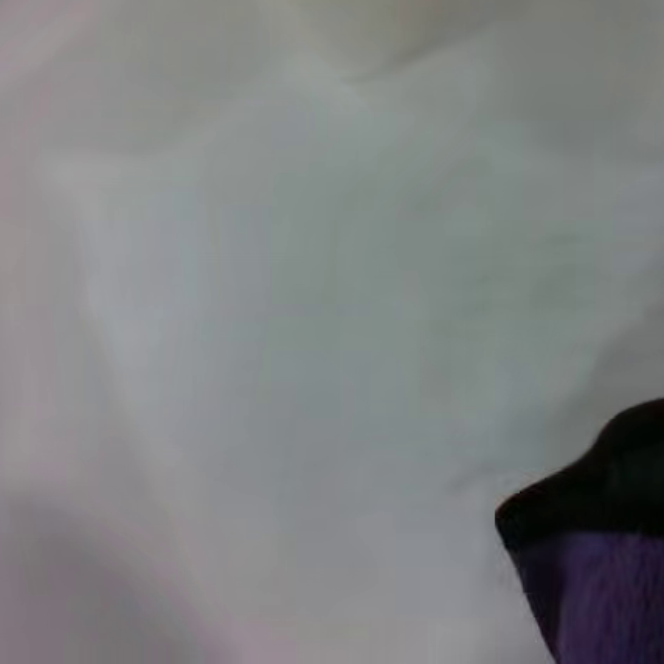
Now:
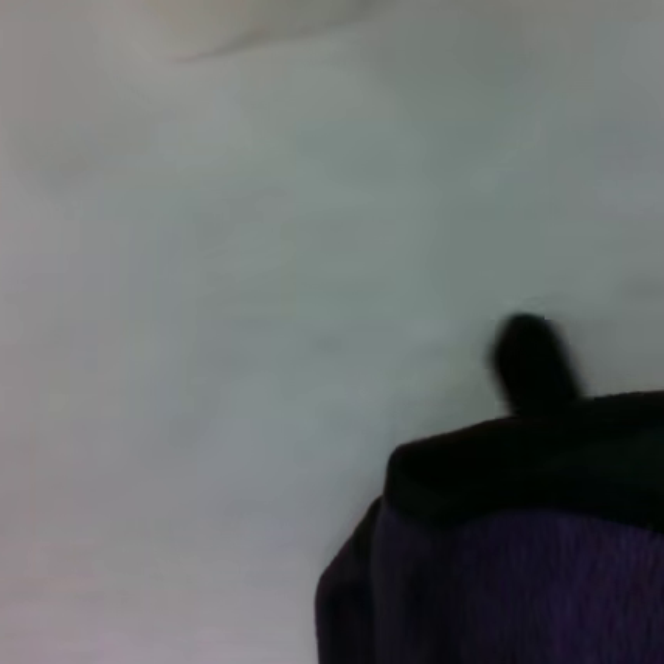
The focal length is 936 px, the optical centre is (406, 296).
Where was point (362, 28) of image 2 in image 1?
[497, 19]
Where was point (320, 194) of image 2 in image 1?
[481, 167]
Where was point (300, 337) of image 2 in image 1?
[482, 290]
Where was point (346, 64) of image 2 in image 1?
[488, 52]
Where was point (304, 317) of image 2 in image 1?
[484, 272]
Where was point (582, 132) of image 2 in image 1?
out of view
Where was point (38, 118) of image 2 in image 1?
[241, 148]
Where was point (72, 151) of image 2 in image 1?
[272, 169]
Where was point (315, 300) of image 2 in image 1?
[491, 256]
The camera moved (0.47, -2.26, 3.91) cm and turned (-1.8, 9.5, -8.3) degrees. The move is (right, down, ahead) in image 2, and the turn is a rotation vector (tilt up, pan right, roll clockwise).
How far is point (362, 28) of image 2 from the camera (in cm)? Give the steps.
Same point in image 1: (497, 19)
Lens distortion: small
With the camera's turn undone = (497, 19) rotated by (1.8, -9.5, 8.3) degrees = (383, -7)
Shift in y = -7 - 28 = -35 px
Pixels from centre = -7 - 296 = -303 px
Depth = (focal length × move down - pixels from centre × move ahead) / shift = (936 × (-2.26) - (-303) × 3.91) / (-35) = (-2115.36 - (-1184.73)) / (-35) = -930.63 / (-35) = 26.6 cm
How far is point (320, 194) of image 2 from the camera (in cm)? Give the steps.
Same point in image 1: (481, 167)
Lens distortion: small
With the camera's turn undone = (481, 167) rotated by (1.8, -9.5, 8.3) degrees = (346, 138)
Shift in y = 138 - 194 = -56 px
Pixels from centre = 138 - 296 = -158 px
Depth = (focal length × move down - pixels from centre × move ahead) / shift = (936 × (-2.26) - (-158) × 3.91) / (-56) = (-2115.36 - (-617.78)) / (-56) = -1497.58 / (-56) = 26.7 cm
